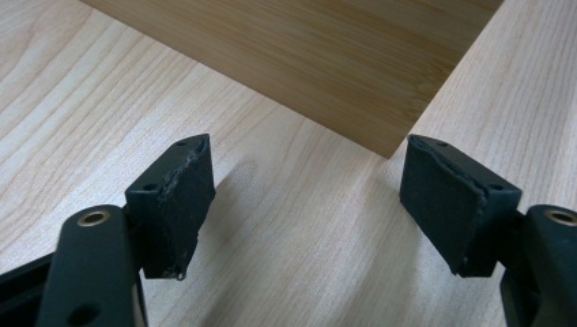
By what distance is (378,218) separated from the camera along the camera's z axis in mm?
101

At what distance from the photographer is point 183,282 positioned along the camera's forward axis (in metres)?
0.092

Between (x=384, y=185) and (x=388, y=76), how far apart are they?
0.042 metres

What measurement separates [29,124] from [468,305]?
170 millimetres

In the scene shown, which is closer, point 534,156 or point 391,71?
point 391,71

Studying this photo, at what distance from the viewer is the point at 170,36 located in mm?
125

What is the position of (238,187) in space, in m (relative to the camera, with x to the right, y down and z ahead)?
(-0.018, 0.008, 0.105)

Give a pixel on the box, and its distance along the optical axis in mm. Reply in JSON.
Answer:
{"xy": [388, 146], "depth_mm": 104}

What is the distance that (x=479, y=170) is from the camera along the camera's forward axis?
7.0 centimetres

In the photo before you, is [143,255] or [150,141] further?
[150,141]

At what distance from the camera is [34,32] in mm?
136

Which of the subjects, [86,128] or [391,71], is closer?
[391,71]

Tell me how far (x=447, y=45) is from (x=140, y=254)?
0.082 metres

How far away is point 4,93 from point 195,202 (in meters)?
0.109

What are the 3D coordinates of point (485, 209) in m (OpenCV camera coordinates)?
(0.042, 0.010, 0.063)

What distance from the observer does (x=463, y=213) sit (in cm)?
6.8

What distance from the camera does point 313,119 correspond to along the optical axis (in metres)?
0.115

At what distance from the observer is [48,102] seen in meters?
0.119
